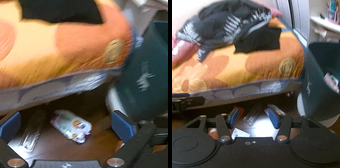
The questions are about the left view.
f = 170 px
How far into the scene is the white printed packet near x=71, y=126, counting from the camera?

65.1cm.

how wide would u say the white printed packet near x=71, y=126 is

9.8cm.

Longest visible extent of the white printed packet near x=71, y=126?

15.6cm.

